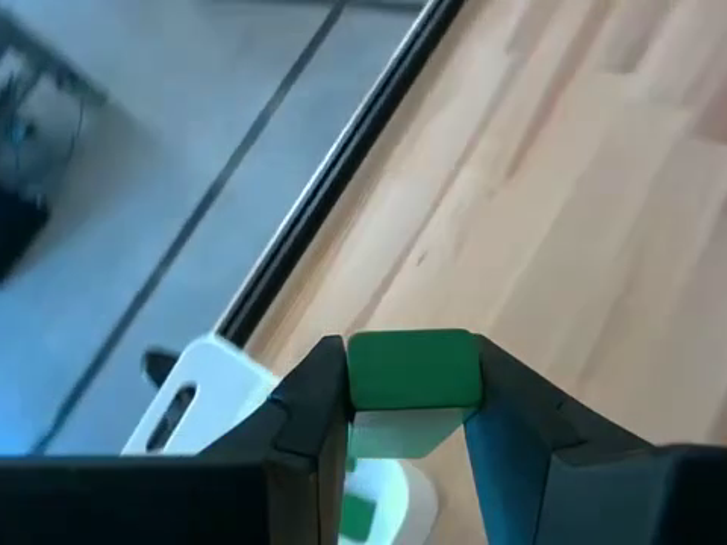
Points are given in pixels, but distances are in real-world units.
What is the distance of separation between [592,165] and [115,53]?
3.357m

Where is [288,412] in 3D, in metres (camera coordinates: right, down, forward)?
(-0.011, 0.020, 0.070)

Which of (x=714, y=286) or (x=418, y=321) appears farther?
(x=418, y=321)

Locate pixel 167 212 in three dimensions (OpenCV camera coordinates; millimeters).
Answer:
(-837, -256, 2086)

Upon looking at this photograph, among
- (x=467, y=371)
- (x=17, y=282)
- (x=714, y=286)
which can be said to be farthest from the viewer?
(x=17, y=282)

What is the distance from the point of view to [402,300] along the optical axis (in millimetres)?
384

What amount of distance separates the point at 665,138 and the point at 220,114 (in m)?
2.172

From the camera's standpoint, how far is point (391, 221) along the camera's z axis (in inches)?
16.52

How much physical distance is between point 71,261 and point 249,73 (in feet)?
3.905

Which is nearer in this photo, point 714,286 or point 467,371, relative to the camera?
point 467,371

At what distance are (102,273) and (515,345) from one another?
2151 millimetres

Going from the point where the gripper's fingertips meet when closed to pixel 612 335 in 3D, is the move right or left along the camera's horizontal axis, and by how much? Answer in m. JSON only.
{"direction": "right", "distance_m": 0.147}

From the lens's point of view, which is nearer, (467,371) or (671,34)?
(467,371)

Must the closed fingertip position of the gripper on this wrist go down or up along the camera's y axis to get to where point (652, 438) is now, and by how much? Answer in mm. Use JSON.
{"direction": "down", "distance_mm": 74}

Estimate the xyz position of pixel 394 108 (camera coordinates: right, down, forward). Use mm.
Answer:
(29, -157, 469)

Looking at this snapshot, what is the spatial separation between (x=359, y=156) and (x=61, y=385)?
1.942 m

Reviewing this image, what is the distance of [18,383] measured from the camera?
2014 millimetres

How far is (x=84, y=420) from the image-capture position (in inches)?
69.47

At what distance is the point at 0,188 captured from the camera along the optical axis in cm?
229.2

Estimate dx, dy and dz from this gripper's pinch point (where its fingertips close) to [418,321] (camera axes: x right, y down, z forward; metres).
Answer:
(0.032, 0.017, 0.260)

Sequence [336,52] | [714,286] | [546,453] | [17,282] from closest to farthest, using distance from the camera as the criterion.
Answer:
[546,453] < [714,286] < [336,52] < [17,282]

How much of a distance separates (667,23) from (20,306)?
264.0cm

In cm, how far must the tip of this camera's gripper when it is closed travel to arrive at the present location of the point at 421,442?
2.1

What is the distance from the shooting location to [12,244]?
2412 mm

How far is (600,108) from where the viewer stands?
0.378 meters

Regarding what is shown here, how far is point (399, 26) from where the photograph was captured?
1946mm

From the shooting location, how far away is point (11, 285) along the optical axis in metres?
2.365
